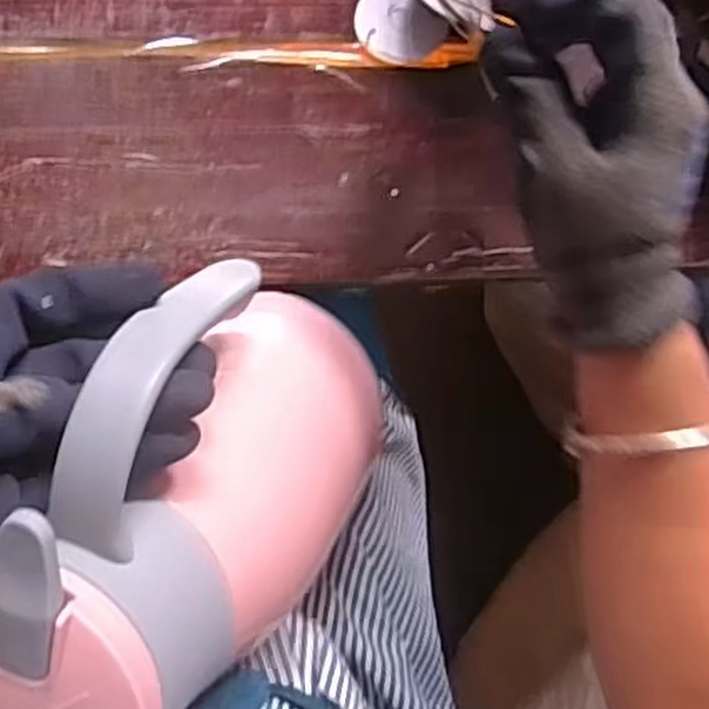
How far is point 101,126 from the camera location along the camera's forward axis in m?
0.421

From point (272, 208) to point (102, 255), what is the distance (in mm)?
96

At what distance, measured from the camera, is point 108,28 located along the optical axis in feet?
1.387

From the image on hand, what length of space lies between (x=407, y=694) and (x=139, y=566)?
0.277m

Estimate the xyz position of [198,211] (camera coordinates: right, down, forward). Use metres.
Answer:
(-0.086, -0.078, 0.435)

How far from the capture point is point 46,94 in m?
0.412

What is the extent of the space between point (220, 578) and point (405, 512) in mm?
263

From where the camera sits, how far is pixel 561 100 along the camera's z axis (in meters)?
0.341

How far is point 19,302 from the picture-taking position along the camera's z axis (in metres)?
0.274

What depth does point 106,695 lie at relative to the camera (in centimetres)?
24.6

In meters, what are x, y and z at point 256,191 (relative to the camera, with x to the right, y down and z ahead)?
(-0.056, -0.090, 0.445)

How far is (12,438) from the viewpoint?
25.1 cm

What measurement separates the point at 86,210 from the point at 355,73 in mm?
170

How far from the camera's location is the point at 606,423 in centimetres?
39.3

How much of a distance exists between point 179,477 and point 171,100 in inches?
8.94

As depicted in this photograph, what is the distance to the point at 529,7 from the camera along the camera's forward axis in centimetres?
33.6

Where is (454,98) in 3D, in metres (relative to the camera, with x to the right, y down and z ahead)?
(0.054, -0.147, 0.479)

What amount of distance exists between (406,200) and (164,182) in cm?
13.6
